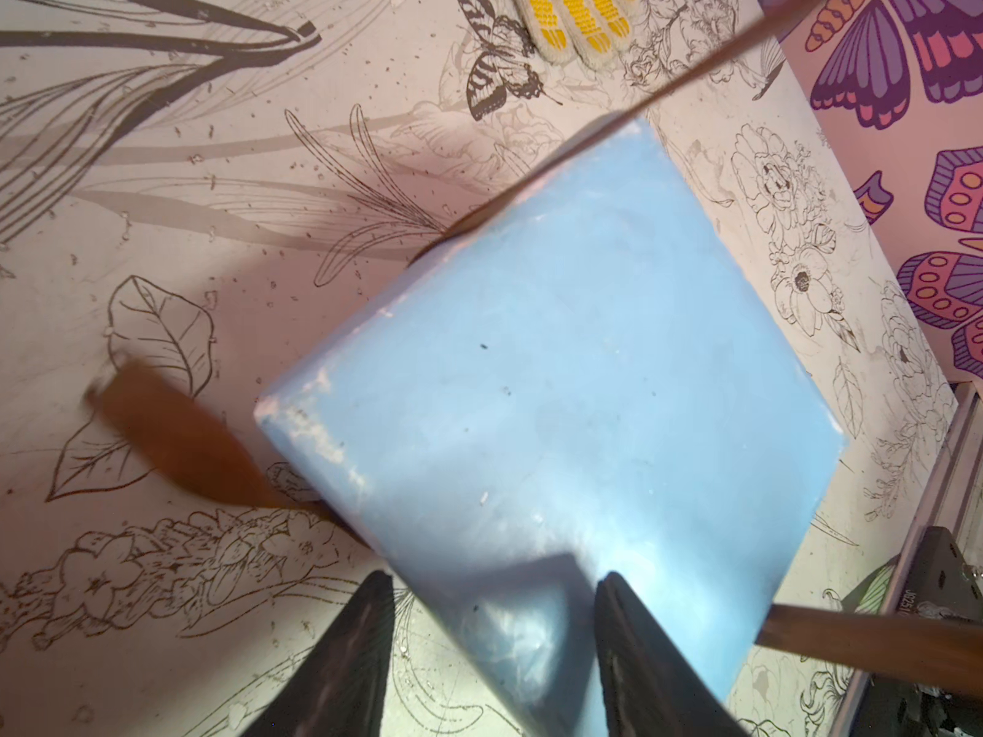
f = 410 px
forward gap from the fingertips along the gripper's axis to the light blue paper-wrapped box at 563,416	2.2 centimetres
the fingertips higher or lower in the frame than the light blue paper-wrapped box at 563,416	lower
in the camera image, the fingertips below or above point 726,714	above
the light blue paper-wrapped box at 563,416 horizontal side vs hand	right
